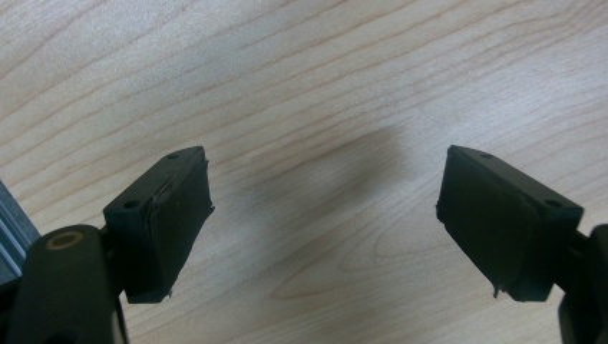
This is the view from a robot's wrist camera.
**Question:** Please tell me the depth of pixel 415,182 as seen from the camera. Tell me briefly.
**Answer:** That's 12.3 cm.

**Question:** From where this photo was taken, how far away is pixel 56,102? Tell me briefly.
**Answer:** Around 11.3 cm.

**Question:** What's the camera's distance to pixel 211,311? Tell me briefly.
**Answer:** Somewhere near 13.3 cm.

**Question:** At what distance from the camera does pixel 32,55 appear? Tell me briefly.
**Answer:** Roughly 11.0 cm.

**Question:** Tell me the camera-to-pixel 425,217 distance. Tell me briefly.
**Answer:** Depth: 12.6 cm.

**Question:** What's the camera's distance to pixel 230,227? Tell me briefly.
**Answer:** Approximately 12.5 cm.

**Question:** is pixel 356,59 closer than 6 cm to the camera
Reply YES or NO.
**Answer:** NO

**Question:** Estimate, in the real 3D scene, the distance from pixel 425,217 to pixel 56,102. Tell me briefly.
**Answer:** It's about 14.7 cm.

